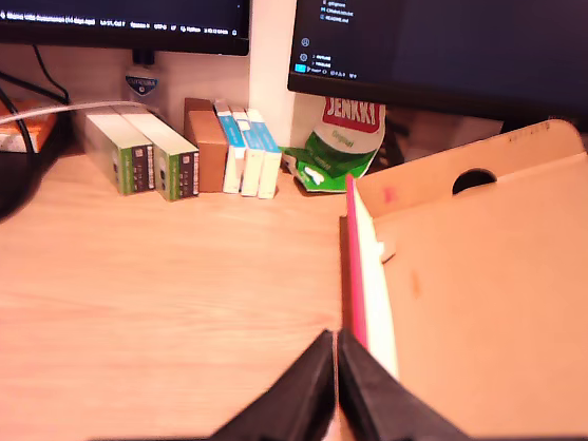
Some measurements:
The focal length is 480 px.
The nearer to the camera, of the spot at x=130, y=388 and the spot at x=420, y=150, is the spot at x=130, y=388.
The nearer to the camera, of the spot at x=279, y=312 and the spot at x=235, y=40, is the spot at x=279, y=312.
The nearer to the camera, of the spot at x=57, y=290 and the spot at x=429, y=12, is the spot at x=57, y=290.
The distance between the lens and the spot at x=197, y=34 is 49 cm.
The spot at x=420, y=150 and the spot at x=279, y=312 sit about 38 cm from each other.
